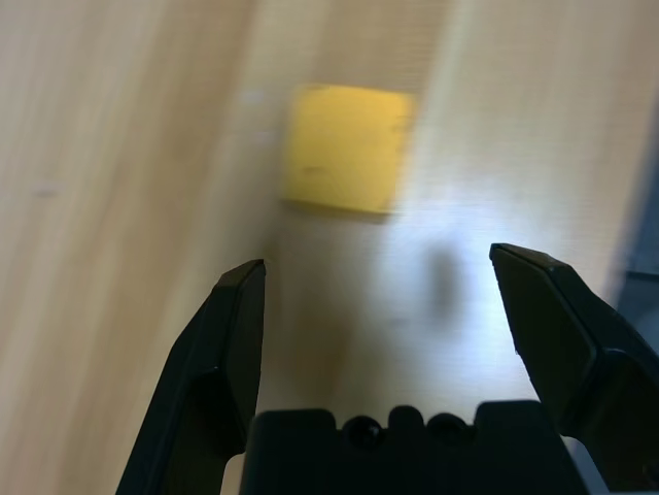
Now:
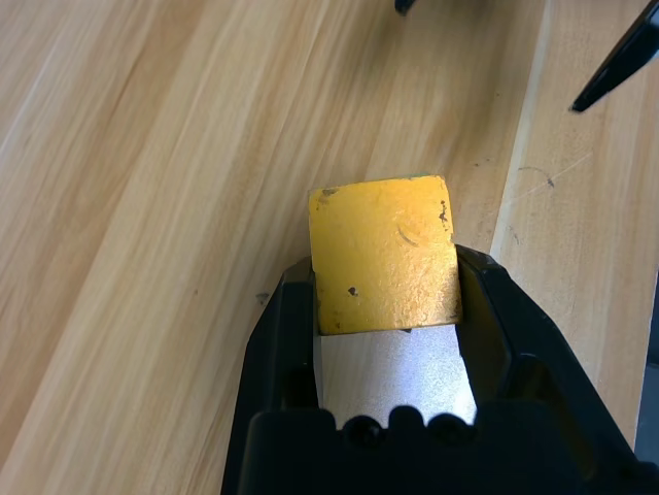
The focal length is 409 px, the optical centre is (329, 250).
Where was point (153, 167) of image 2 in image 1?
out of view
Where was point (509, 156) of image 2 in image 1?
out of view
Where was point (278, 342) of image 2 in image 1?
on the gripper
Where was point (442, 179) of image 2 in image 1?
moved
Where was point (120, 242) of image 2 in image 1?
out of view
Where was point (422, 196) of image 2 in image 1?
moved
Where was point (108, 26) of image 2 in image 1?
out of view
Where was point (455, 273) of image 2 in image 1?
moved
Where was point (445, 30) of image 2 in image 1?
out of view
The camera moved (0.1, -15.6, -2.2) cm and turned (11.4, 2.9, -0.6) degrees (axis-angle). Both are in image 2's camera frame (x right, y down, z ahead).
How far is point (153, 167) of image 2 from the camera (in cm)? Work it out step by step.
Match in image 1: out of view, so can't triangulate
Estimated depth ≈ 24.4 cm
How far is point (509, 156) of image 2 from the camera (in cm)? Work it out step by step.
Match in image 1: out of view, so can't triangulate
Estimated depth ≈ 23.8 cm
